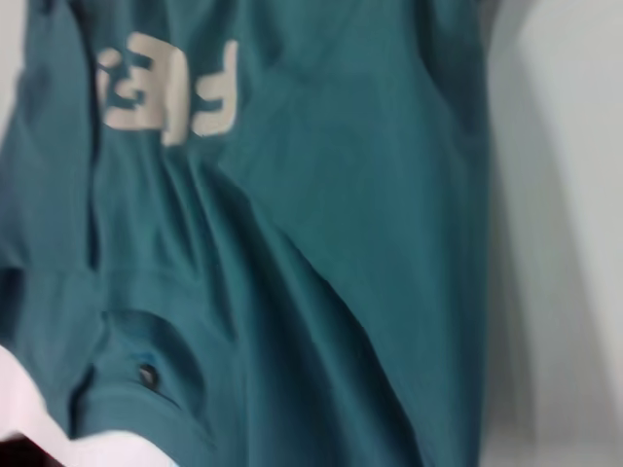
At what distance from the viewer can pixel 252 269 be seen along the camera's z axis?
0.885ft

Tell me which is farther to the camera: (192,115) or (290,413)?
(192,115)

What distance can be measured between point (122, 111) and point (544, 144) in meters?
0.268

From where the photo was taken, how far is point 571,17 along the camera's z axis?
0.626ft

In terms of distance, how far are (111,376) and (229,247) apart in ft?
0.448

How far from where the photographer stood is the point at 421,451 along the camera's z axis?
206 mm

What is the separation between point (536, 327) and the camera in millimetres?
192

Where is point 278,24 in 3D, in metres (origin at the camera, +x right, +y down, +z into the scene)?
(-0.018, -0.100, 0.279)

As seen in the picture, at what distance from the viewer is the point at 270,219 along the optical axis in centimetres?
26.8

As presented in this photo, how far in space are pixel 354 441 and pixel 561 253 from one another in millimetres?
102

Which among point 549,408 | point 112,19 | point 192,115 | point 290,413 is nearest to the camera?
point 549,408

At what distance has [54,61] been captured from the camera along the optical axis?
43.0 cm

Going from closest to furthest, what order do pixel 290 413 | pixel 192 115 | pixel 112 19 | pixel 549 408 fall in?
pixel 549 408
pixel 290 413
pixel 192 115
pixel 112 19

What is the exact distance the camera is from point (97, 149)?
0.387 metres

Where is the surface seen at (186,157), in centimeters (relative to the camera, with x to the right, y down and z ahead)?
(-7.0, -4.3, 31.8)

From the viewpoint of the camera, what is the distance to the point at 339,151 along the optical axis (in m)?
0.246

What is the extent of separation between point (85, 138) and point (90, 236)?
0.067m

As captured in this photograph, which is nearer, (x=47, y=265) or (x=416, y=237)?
(x=416, y=237)

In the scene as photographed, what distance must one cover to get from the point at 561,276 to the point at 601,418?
0.043 m

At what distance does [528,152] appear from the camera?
198mm

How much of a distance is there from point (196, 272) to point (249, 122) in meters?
0.082

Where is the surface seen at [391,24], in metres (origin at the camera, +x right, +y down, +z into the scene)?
(0.029, -0.081, 0.227)

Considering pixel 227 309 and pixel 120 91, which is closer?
pixel 227 309
